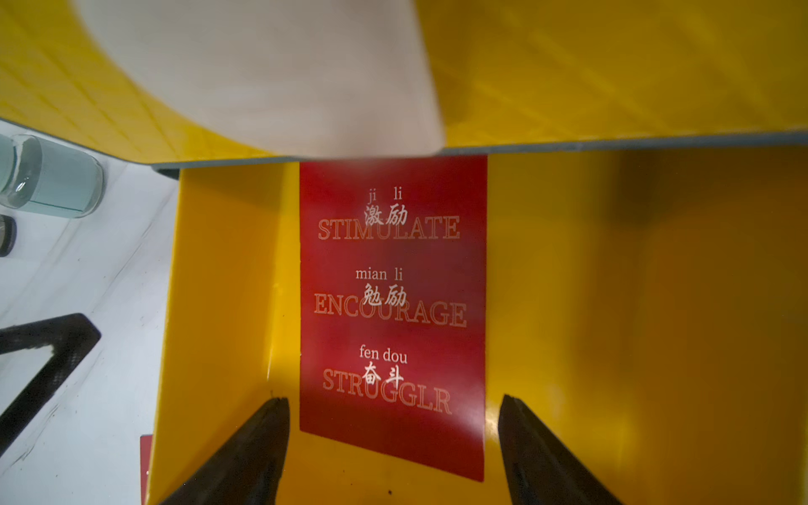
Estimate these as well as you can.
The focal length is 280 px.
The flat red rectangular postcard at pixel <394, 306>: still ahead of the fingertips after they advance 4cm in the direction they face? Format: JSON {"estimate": true}
